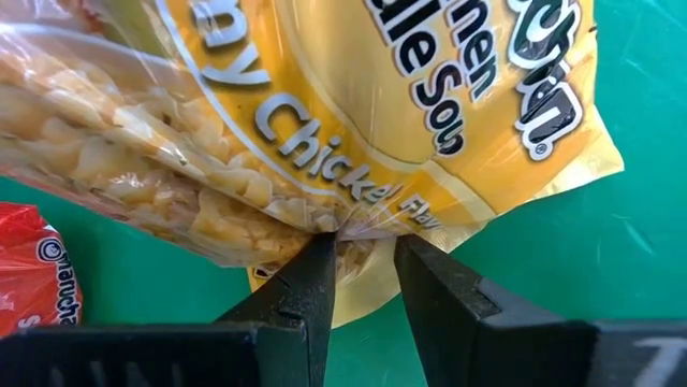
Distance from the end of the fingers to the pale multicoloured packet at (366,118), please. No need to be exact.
5cm

